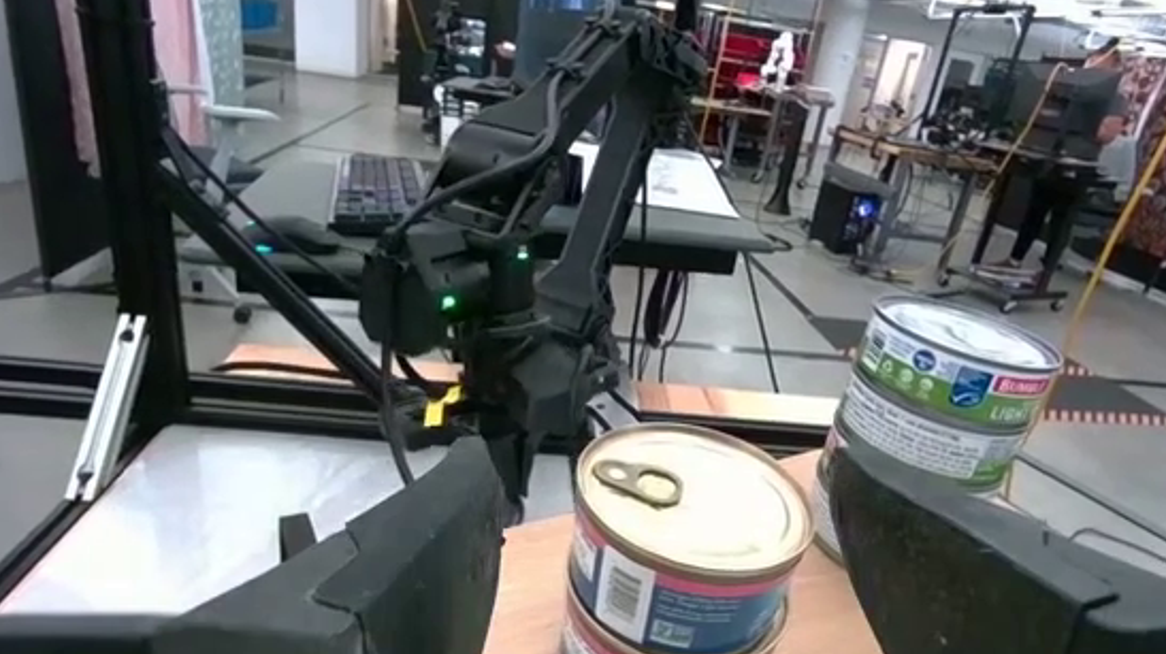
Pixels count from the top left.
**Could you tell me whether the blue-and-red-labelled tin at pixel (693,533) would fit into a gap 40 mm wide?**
nope

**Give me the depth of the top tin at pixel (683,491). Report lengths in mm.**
244 mm

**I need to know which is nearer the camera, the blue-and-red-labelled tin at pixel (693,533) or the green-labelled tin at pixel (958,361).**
the blue-and-red-labelled tin

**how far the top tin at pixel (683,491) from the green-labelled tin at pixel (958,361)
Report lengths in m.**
0.145 m

